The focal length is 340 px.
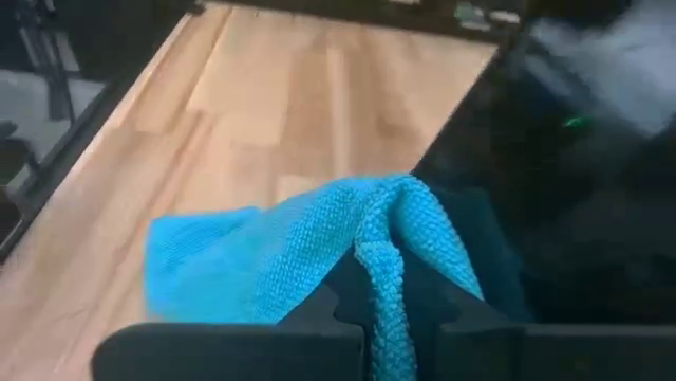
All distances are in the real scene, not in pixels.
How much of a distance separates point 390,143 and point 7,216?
26.4 cm

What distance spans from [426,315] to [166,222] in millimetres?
185

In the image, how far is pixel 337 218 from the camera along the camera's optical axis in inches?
4.10

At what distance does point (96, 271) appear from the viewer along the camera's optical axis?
7.11 inches

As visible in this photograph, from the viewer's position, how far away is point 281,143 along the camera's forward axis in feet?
0.920

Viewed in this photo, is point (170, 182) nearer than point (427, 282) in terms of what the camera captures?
No

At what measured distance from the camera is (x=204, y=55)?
358mm

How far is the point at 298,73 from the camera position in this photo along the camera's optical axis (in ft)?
1.188

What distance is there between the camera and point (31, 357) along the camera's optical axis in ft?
0.492

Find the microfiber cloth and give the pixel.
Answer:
[265, 266]

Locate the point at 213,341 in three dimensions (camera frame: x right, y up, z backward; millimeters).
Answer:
(-13, -15, -34)

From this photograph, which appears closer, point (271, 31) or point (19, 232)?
point (19, 232)

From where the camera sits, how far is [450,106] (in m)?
0.369

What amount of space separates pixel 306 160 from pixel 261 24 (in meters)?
0.260

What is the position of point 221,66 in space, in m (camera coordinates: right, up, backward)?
(-0.120, 0.129, -0.349)

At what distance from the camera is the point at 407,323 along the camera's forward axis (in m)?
0.071

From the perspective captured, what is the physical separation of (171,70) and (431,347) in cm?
35.3

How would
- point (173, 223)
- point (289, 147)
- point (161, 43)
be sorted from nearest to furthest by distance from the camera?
point (173, 223), point (289, 147), point (161, 43)
